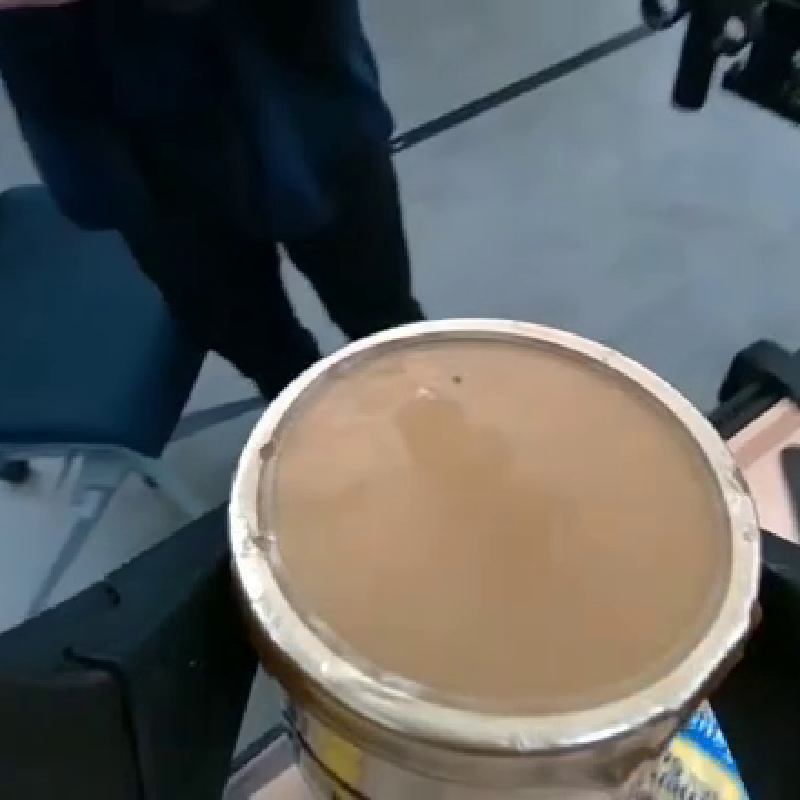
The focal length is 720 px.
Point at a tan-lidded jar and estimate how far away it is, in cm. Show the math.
Position in the image: (492, 518)
Edges: (234, 562), (759, 556)
Size in the image = √((759 − 234)² + (562 − 556)²) = 525 px
True size ≈ 5.7 cm
Depth = focal length × true size ÷ size in the image = 720 × 5.7 ÷ 525 = 7.8 cm
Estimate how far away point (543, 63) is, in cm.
238.5
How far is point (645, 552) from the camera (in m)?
0.078
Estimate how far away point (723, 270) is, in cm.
173.8
